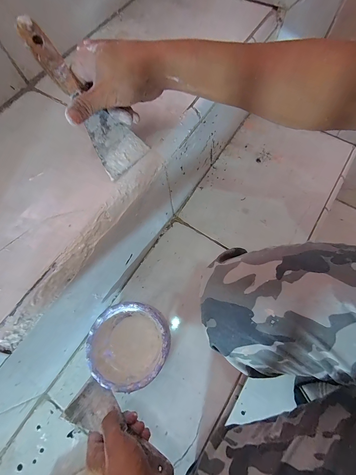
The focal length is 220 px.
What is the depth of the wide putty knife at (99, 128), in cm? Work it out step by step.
Opposite edges: (26, 15), (126, 172)
Physical size across the view: about 22.6 cm
Apparent size = sqrt((126 - 26)^2 + (172 - 15)^2) = 186 px
Distance = focal length * physical size / apparent size = 220 * 22.6 / 186 = 26.7 cm
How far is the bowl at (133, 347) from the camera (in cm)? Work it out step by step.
Opposite edges: (128, 301), (128, 393)
Physical size across the view: about 15.7 cm
Apparent size = 393 - 301 = 92 px
Distance = focal length * physical size / apparent size = 220 * 15.7 / 92 = 37.5 cm
